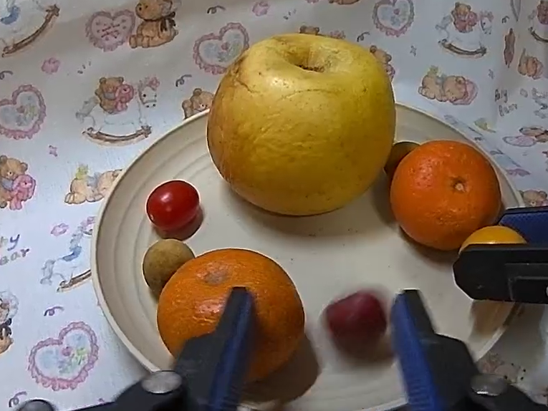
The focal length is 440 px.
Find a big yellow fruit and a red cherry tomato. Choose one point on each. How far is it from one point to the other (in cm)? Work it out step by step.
Big yellow fruit: at (301, 124), depth ≈ 17.2 cm
Red cherry tomato: at (174, 205), depth ≈ 20.1 cm
Difference across the image ≈ 7.0 cm
Depth difference = 20.1 − 17.2 = 2.9 cm
Straight-line distance = √(difference across the image² + depth difference²) = √(7.0² + 2.9²) = 7.6 cm
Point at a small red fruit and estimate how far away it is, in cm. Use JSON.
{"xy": [357, 319], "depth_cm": 14.8}
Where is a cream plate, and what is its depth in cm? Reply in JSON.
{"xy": [366, 239], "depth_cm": 20.4}
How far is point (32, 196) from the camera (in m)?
0.228
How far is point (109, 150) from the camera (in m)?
0.250
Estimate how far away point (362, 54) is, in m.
0.194
